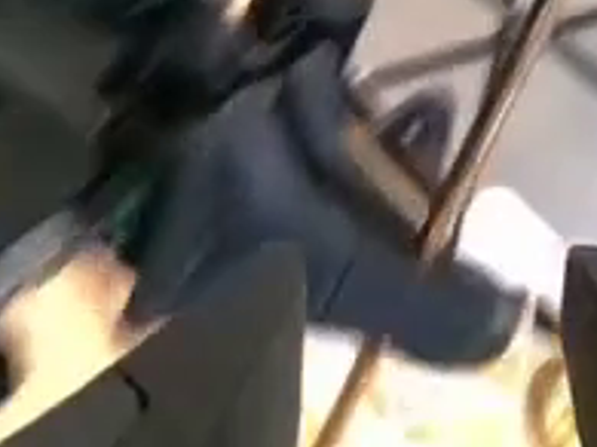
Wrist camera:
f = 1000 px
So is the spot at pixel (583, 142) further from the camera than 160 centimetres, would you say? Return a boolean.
True
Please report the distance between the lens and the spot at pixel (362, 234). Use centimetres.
22.6 centimetres
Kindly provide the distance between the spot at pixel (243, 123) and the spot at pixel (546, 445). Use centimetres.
23.4 centimetres
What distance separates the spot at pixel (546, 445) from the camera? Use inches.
15.6 inches
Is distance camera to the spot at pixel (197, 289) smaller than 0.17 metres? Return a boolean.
False
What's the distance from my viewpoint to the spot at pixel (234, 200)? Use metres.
0.217 metres
